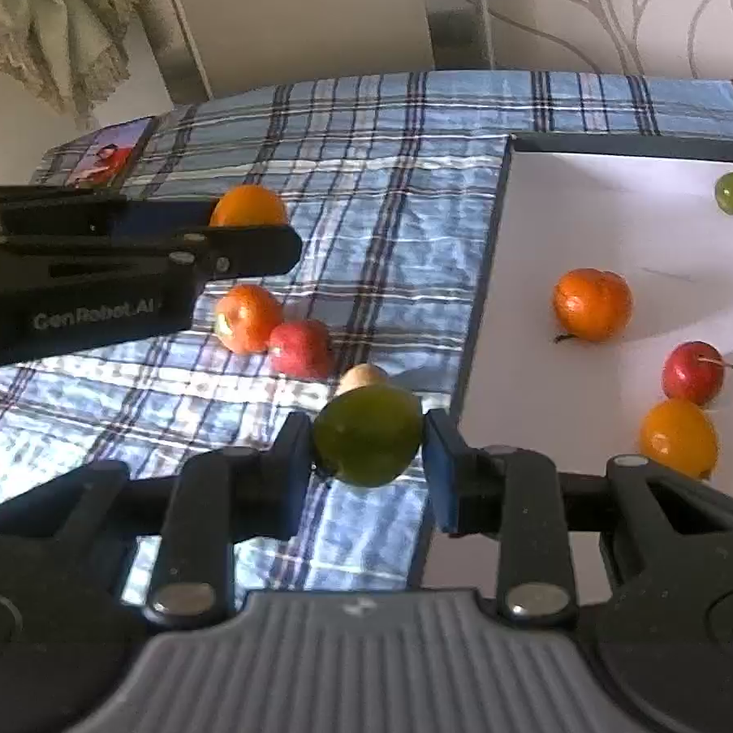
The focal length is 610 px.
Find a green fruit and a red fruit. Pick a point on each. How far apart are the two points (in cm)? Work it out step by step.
Green fruit: pixel (368, 429), depth ≈ 13.3 cm
Red fruit: pixel (296, 345), depth ≈ 30.0 cm
Gap in the image plane ≈ 3.4 cm
Depth gap = 30.0 - 13.3 = 16.7 cm
Total distance = sqrt(gap in the image plane^2 + depth gap^2) = sqrt(3.4^2 + 16.7^2) = 17.0 cm
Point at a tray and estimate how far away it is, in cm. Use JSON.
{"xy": [630, 205], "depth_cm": 36.2}
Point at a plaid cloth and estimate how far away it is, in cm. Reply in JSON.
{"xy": [386, 169], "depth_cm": 45.3}
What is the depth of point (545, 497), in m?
0.078
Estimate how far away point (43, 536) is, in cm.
6.8
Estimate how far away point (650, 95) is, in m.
0.447
